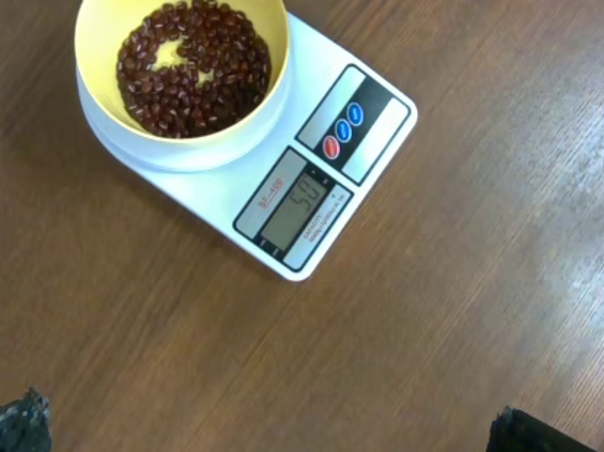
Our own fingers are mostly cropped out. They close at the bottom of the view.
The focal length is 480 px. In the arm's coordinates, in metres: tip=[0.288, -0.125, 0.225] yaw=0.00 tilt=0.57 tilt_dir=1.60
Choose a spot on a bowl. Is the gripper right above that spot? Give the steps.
Bowl: at (105, 37)
Going straight down, the gripper lands at: (281, 351)
Offset right in the picture ≈ -0.107 m
Offset up in the picture ≈ 0.189 m
Picture right, in the arm's axes = (cos(yaw), sin(yaw)) = (cos(0.00), sin(0.00)) = (1.000, 0.000)
Picture up, in the arm's axes = (-sin(yaw), cos(yaw)) = (0.000, 1.000)
Move = offset right × picture right + offset up × picture up = -0.107 × (1.000, 0.000) + 0.189 × (0.000, 1.000) = (-0.107, 0.189) m
New position = tip + move = (0.288, -0.125) + (-0.107, 0.189) = (0.181, 0.064) m
Length of the move = √((-0.107)² + 0.189²) = 0.217 m
Lined up (within 0.02 m)? 0.217 ≥ 0.02, so no
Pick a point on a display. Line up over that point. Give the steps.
Display: at (299, 204)
Going straight down, the gripper lands at: (281, 351)
Offset right in the picture ≈ 0.011 m
Offset up in the picture ≈ 0.098 m
Picture right, in the arm's axes = (cos(yaw), sin(yaw)) = (cos(0.00), sin(0.00)) = (1.000, 0.000)
Picture up, in the arm's axes = (-sin(yaw), cos(yaw)) = (0.000, 1.000)
Move = offset right × picture right + offset up × picture up = 0.011 × (1.000, 0.000) + 0.098 × (0.000, 1.000) = (0.011, 0.098) m
New position = tip + move = (0.288, -0.125) + (0.011, 0.098) = (0.299, -0.027) m
Length of the move = √(0.011² + 0.098²) = 0.099 m
Lined up to begin with (within 0.02 m)? 0.099 ≥ 0.02, so no
